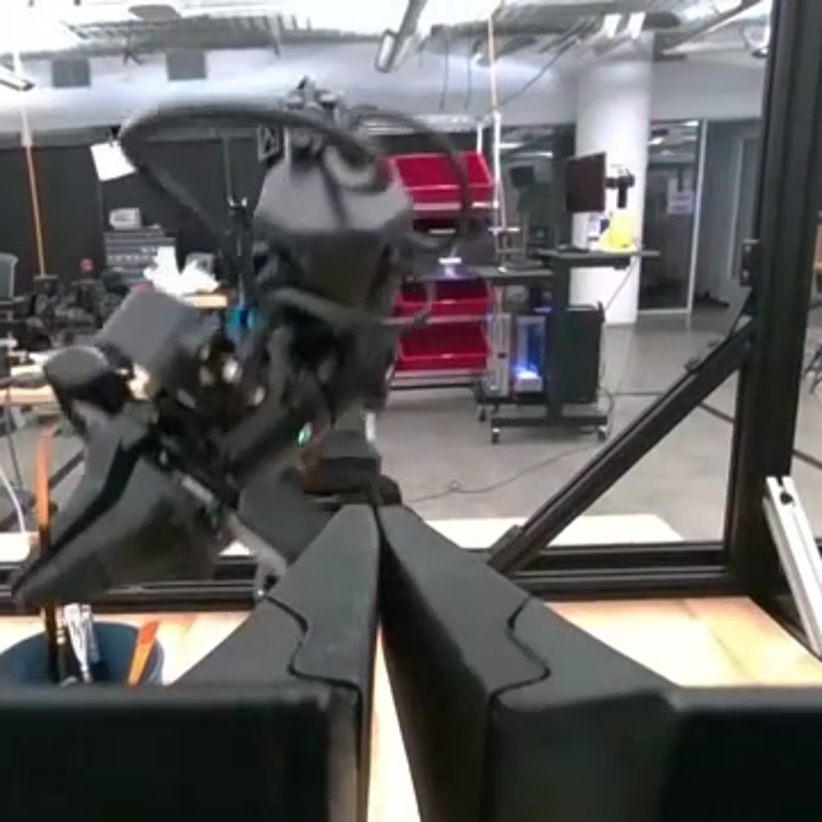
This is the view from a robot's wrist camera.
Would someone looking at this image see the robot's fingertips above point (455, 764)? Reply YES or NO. YES.
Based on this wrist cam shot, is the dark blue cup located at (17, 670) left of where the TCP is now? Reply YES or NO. YES
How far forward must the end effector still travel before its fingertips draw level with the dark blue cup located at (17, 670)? It's 7.9 inches.
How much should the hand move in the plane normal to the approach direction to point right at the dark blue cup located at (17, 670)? You'd move 6.1 inches to the left and 7.3 inches down.
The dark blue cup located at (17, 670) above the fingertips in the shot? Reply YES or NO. NO.
